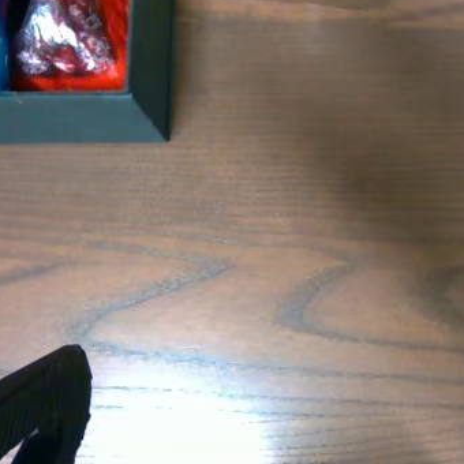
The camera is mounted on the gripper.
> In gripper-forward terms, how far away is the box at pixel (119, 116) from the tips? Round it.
19 cm more.
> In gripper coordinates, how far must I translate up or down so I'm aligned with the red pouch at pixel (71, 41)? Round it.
It's 6 cm up in the gripper's frame.
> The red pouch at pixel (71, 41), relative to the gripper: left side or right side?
Left, judging by the image.
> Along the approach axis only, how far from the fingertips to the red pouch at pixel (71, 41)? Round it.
Roughly 22 cm ahead of the tips.
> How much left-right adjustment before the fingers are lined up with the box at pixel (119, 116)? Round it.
It's 11 cm left.
